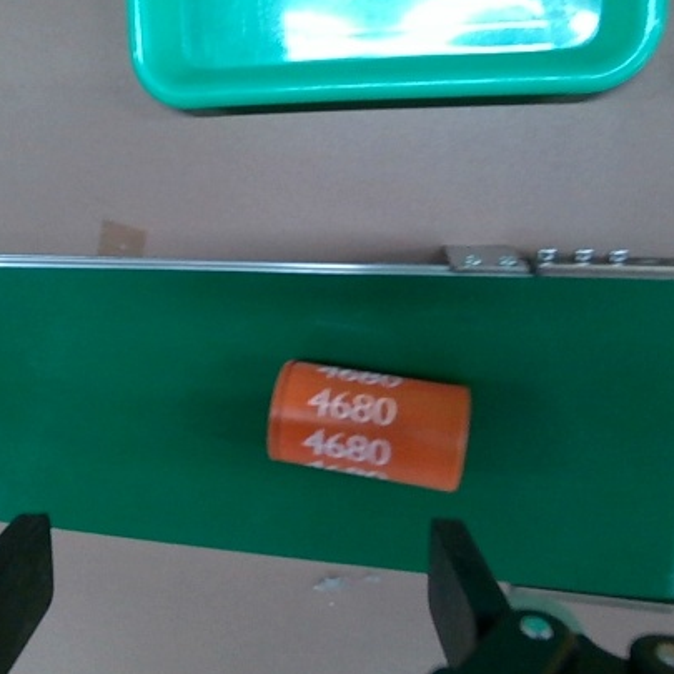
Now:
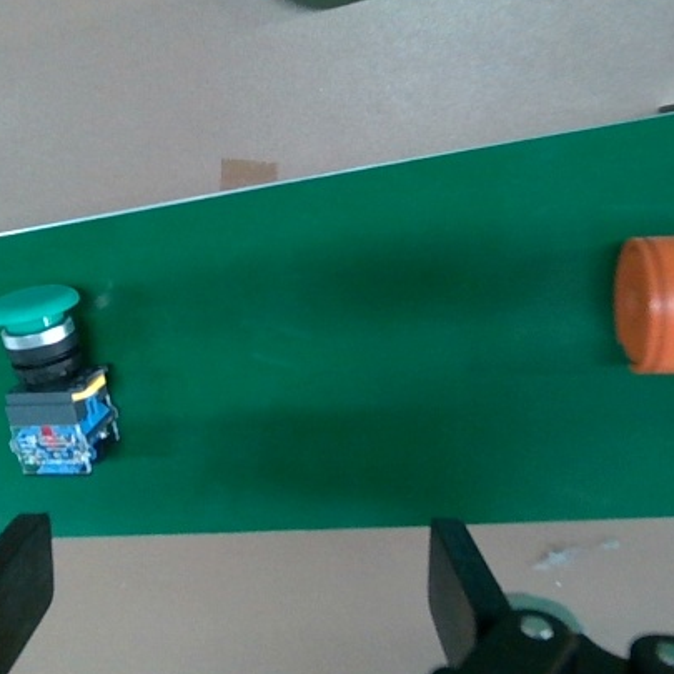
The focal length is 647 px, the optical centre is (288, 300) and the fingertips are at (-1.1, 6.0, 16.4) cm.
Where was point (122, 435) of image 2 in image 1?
out of view
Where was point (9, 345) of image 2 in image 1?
out of view
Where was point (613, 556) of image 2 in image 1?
[374, 588]
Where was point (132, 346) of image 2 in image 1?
out of view
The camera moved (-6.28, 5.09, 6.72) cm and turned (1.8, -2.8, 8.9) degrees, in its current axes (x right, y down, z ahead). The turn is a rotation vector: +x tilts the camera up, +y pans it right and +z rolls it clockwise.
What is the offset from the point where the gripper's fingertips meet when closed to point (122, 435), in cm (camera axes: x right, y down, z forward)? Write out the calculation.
In image 1: out of view, so can't triangulate
Estimated depth ≈ 28.9 cm
Right of the camera = (x - centre x) · depth / focal length = (122 - 288) · 28.9 / 647 = -7.4 cm
Down from the camera = (y - centre y) · depth / focal length = (435 - 300) · 28.9 / 647 = 6.0 cm
From the fingertips = (right, down, depth) - fingertips = (-7.4, 6.0, 28.9) - (-1.1, 6.0, 16.4) = (-6.3, 0.0, 12.5) cm
Would closing now pinch that exact spot? no
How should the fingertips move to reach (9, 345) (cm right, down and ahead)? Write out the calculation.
In image 1: out of view, so can't triangulate
Estimated depth ≈ 26.3 cm
Right of the camera ≈ -11.5 cm
Down from the camera ≈ 1.8 cm
From the fingertips = (right, down, depth) - fingertips = (-11.5, 1.8, 26.3) - (-1.1, 6.0, 16.4) = (-10.4, -4.2, 9.9) cm
Would closing now pinch that exact spot? no
